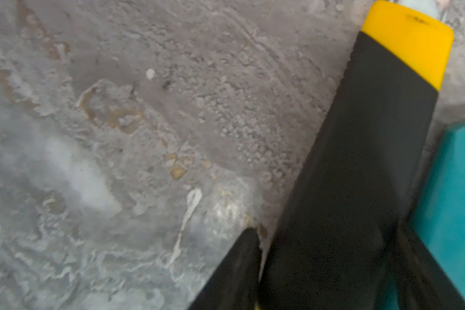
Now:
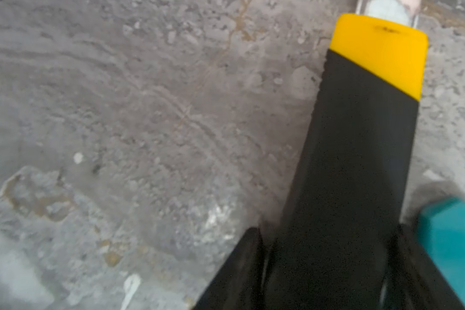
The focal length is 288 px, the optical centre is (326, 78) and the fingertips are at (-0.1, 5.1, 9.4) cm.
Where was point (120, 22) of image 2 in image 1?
out of view
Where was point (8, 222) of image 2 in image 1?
[83, 132]
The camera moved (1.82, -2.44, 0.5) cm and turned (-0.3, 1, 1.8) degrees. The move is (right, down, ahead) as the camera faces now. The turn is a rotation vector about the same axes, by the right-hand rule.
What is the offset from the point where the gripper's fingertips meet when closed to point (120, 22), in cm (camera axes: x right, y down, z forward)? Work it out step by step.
In image 1: out of view, so can't triangulate
Depth by eye ≈ 9.1 cm
Right of the camera = (x - centre x) · depth / focal length = (120 - 326) · 9.1 / 288 = -6.5 cm
Down from the camera = (y - centre y) · depth / focal length = (22 - 78) · 9.1 / 288 = -1.8 cm
Offset = (right, down, depth) - fingertips = (-6.5, -1.8, 9.1) - (-0.1, 5.1, 9.4) = (-6.4, -6.9, -0.3) cm
Would the fingertips close on that exact spot? no
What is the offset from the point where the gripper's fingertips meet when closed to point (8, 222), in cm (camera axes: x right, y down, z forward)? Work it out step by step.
In image 1: (83, 132)
Lens distortion: small
With the camera's turn undone = (83, 132) rotated by (0.3, -1, -1.8) degrees = (76, 139)
Disparity in y = 139 - 222 = -83 px
Pixels from centre = 139 - 78 = 61 px
Depth = (focal length · move down - pixels from centre · move ahead) / disparity = (288 · (-2.44) - 61 · 0.5) / (-83) = (-702.72 - 30.5) / (-83) = -733.22 / (-83) = 8.8 cm
Right of the camera ≈ -9.8 cm
Down from the camera ≈ 4.1 cm
Offset = (right, down, depth) - fingertips = (-9.8, 4.1, 8.8) - (-0.1, 5.1, 9.4) = (-9.7, -1.0, -0.6) cm
Would the fingertips close on that exact spot? no
